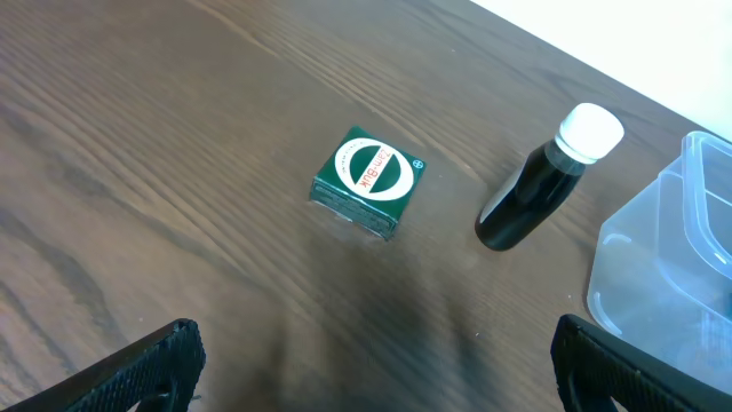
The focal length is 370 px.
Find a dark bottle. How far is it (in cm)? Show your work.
Position in the image: (538, 188)
Opposite edges: (485, 244), (608, 111)
Apparent size = √((608 − 485)² + (244 − 111)²) = 181 px
Physical size ≈ 11.6 cm
Depth = focal length × physical size ÷ apparent size = 370 × 11.6 ÷ 181 = 23.7 cm
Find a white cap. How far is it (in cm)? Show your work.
Position in the image: (590, 129)
Opposite edges: (570, 156), (608, 111)
Apparent size = √((608 − 570)² + (156 − 111)²) = 59 px
Physical size ≈ 3.4 cm
Depth = focal length × physical size ÷ apparent size = 370 × 3.4 ÷ 59 = 21.3 cm
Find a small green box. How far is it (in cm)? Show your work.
Position in the image: (367, 179)
Opposite edges: (329, 160), (408, 201)
Apparent size = √((408 − 329)² + (201 − 160)²) = 89 px
Physical size ≈ 6.0 cm
Depth = focal length × physical size ÷ apparent size = 370 × 6.0 ÷ 89 = 24.9 cm
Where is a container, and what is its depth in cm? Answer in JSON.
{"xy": [659, 293], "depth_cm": 22.1}
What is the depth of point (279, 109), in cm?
30.6
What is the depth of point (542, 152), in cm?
22.6
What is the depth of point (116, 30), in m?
0.311
